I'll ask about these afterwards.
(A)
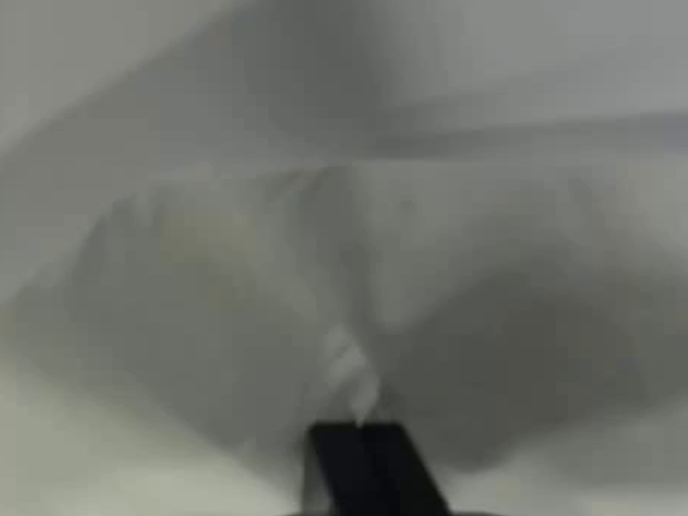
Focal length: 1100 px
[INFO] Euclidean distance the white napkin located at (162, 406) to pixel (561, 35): 7.7 cm
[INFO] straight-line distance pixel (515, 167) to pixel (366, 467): 4.7 cm
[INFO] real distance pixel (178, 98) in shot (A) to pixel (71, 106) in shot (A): 1.8 cm
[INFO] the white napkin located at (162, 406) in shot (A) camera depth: 16.4 cm
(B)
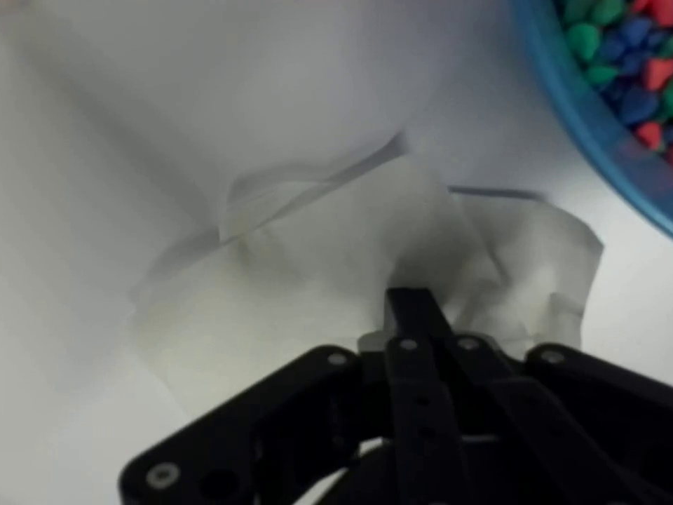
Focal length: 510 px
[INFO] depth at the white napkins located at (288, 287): 17.5 cm
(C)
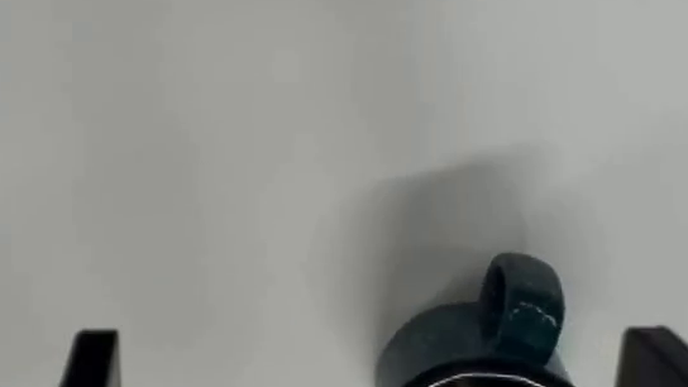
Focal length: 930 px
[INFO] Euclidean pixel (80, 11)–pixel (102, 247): 12.6 cm
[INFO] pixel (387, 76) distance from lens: 47.4 cm
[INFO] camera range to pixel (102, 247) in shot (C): 49.3 cm
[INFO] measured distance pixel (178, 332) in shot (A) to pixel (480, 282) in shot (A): 4.5 cm
